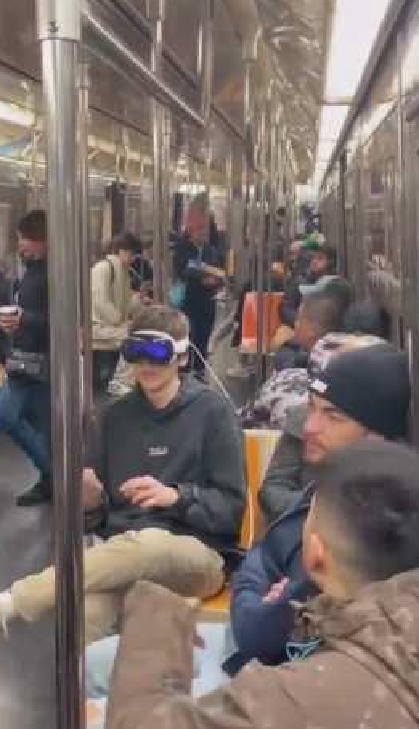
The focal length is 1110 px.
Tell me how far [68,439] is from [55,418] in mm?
31

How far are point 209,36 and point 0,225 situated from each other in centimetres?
290

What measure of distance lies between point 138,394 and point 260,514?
61cm

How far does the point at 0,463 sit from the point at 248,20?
311cm

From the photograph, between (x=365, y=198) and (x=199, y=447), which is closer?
(x=199, y=447)

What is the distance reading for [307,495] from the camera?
2.41 metres

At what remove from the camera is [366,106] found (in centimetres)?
617

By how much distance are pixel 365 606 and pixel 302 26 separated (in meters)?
4.32

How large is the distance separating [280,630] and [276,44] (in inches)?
180

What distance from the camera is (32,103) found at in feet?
19.2

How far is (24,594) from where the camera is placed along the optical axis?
2603 mm

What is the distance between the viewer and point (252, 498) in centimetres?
361

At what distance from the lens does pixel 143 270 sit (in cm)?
585

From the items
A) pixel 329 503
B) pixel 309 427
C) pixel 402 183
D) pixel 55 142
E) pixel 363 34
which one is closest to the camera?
pixel 55 142

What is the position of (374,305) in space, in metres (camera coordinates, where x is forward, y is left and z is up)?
(4.25, -0.63, 0.22)

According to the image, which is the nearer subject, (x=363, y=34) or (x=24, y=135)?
(x=363, y=34)

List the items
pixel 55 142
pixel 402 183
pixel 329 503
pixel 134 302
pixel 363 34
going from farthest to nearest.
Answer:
pixel 134 302, pixel 363 34, pixel 402 183, pixel 329 503, pixel 55 142

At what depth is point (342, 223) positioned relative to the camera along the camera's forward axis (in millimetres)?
9812

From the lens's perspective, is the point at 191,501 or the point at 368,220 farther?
the point at 368,220

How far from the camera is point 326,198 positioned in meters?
18.3

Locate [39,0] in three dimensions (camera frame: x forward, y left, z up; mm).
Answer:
(1323, 201, 430)

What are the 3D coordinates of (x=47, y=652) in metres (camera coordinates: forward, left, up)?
(3.99, 0.59, -1.04)

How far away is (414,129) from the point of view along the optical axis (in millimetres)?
3076
